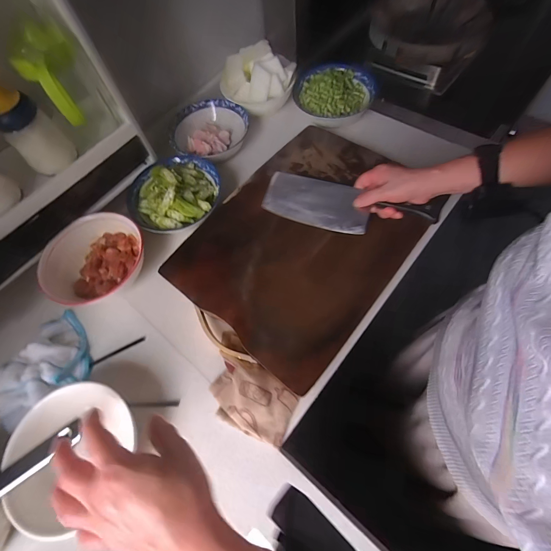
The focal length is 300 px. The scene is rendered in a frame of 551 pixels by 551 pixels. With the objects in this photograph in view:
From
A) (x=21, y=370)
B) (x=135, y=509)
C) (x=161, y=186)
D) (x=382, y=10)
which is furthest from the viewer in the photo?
(x=382, y=10)

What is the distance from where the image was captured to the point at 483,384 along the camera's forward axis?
257mm

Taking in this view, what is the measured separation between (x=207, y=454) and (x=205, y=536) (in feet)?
0.752

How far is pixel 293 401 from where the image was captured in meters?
0.423

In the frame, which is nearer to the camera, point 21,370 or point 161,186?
point 21,370

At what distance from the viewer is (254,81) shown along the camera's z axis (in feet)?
2.066

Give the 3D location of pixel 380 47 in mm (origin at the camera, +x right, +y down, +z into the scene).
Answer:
(258, -559, 725)

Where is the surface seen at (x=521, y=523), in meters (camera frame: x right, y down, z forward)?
(0.158, 0.159, 0.190)

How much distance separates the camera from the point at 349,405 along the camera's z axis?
107.0 centimetres

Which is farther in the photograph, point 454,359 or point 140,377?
point 140,377

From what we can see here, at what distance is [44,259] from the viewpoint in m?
0.490

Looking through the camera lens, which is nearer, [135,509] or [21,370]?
[135,509]

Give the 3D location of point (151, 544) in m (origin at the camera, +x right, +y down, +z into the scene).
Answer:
(-0.081, 0.176, 0.194)

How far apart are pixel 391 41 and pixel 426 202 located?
0.510 m

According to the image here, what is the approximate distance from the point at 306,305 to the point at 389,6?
902 millimetres

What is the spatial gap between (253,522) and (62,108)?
1.995 ft

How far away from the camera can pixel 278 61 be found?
24.83 inches

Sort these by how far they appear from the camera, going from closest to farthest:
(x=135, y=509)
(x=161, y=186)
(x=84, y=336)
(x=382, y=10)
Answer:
(x=135, y=509), (x=84, y=336), (x=161, y=186), (x=382, y=10)

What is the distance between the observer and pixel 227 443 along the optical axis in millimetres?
409

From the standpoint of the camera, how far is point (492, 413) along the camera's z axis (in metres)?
0.240

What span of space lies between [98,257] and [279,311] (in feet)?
1.121

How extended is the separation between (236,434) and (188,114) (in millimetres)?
660

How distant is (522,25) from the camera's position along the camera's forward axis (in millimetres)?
1168
